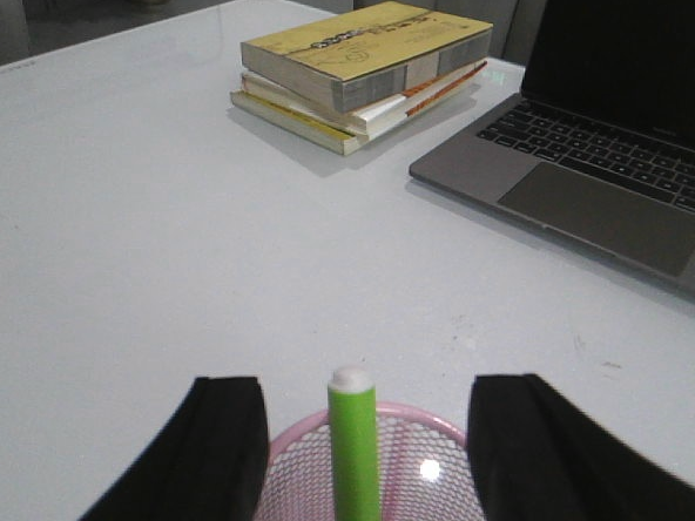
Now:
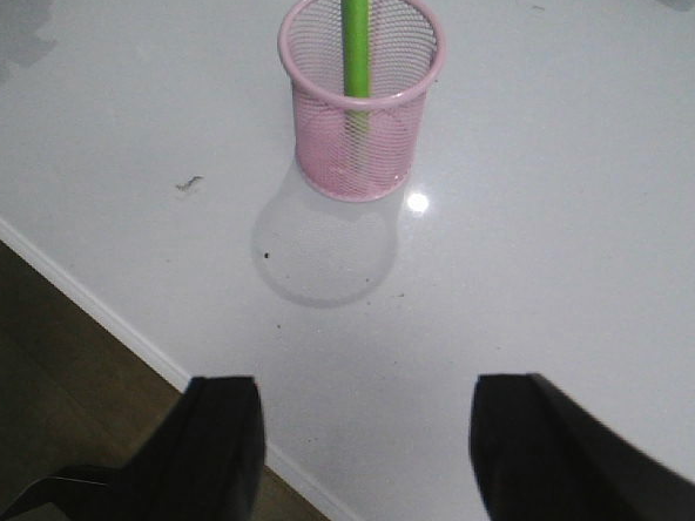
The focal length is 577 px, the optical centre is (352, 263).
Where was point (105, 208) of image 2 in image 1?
out of view
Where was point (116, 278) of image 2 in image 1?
out of view
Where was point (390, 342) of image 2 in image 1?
out of view
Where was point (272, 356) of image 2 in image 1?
out of view
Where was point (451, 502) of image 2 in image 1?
out of view
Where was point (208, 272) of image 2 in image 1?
out of view
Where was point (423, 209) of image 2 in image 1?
out of view
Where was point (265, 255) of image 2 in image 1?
out of view
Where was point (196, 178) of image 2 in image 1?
out of view
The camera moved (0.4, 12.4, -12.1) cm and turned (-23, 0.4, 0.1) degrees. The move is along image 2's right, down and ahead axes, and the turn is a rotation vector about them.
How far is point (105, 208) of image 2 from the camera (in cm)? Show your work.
Same point in image 1: out of view, so can't triangulate
Estimated depth ≈ 37.0 cm
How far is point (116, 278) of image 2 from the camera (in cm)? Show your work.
Same point in image 1: out of view, so can't triangulate
Estimated depth ≈ 35.0 cm
